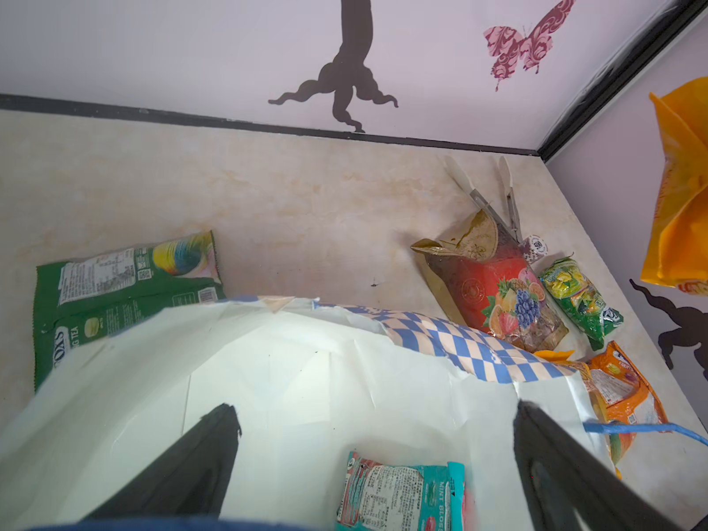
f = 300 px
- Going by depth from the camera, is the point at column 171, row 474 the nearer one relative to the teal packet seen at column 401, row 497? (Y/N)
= Y
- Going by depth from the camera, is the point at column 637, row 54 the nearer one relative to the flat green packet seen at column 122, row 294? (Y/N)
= N
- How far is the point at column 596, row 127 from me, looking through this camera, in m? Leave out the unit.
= 0.683
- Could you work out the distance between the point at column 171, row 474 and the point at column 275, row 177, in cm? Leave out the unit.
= 46.4
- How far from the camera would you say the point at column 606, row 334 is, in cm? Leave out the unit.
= 51.5
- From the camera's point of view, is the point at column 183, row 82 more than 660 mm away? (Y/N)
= N
